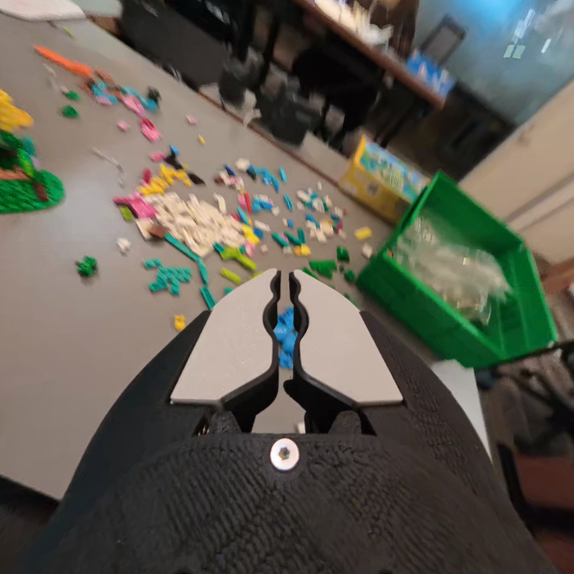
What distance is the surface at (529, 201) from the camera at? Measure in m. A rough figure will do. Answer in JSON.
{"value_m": 3.3}
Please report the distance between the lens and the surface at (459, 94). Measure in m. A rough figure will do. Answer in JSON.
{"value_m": 3.0}
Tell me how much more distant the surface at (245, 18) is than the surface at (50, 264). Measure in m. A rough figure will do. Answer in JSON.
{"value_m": 1.2}
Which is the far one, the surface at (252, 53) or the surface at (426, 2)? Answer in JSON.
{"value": "surface at (426, 2)"}
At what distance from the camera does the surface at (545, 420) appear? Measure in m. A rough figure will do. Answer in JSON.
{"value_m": 1.5}
